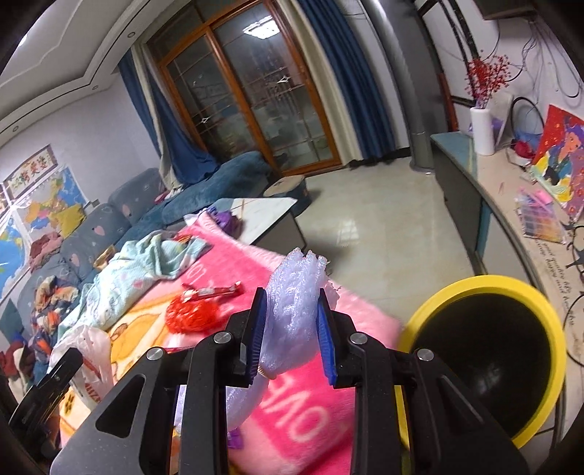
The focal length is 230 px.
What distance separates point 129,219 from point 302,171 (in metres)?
2.218

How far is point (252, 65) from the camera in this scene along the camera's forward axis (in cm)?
187.3

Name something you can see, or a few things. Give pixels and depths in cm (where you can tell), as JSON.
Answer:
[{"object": "pink blanket", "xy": [226, 270], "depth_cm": 45.0}, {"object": "yellow-rimmed bin", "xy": [547, 314]}]

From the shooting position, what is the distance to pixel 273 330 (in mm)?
111

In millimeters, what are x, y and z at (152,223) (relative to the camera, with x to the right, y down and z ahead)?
(-1455, -173, 2052)

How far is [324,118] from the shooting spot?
79.42 inches

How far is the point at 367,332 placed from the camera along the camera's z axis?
0.752 ft

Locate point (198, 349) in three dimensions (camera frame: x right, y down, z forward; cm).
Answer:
(-3.3, 3.9, 6.8)

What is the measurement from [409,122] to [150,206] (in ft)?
9.866

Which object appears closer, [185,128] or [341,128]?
[341,128]

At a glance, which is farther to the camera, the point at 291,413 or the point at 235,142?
the point at 235,142

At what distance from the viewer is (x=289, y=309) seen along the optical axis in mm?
107

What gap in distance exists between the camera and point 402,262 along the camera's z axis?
99.2 cm

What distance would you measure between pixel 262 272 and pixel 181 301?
15.6cm

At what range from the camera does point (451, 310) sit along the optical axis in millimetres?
262

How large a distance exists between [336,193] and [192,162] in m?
1.738

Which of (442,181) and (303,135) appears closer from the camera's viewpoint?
(442,181)

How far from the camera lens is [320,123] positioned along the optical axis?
6.986ft
